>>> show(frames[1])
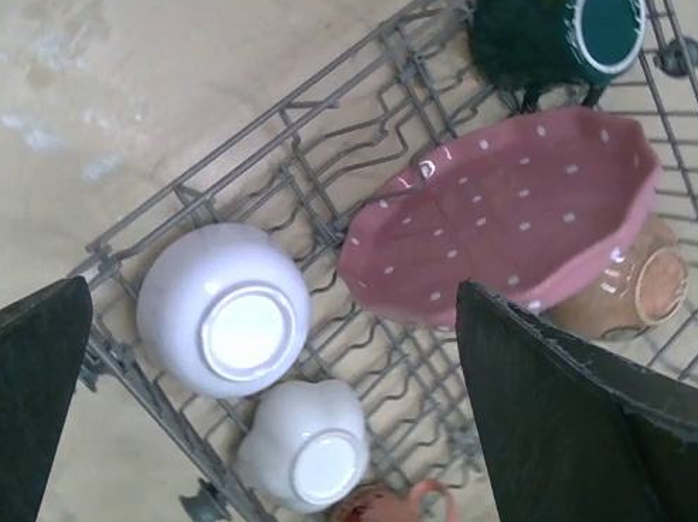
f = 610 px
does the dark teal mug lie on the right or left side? right
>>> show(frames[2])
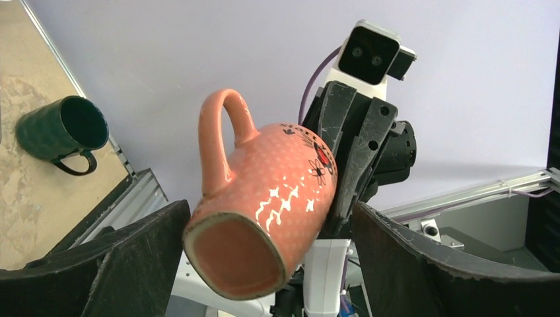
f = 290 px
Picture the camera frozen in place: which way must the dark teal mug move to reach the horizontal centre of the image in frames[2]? right
